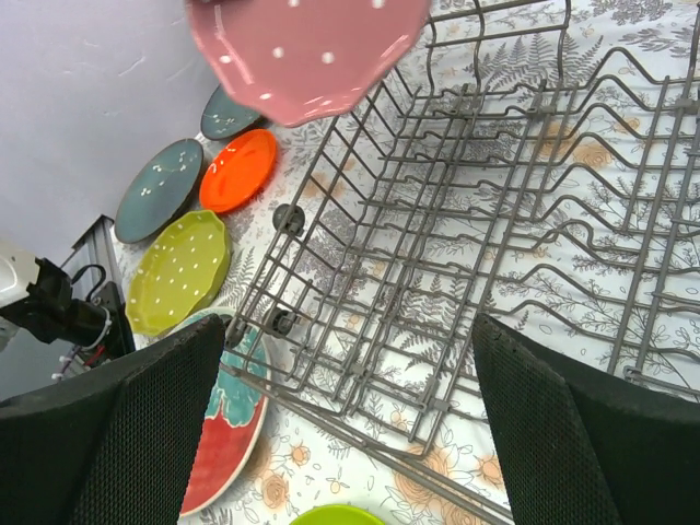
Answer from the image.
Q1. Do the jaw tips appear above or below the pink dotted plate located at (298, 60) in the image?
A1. below

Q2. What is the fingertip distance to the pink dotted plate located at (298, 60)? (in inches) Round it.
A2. 8 inches

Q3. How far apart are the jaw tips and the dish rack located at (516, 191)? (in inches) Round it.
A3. 12 inches

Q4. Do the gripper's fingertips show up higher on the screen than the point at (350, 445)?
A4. yes

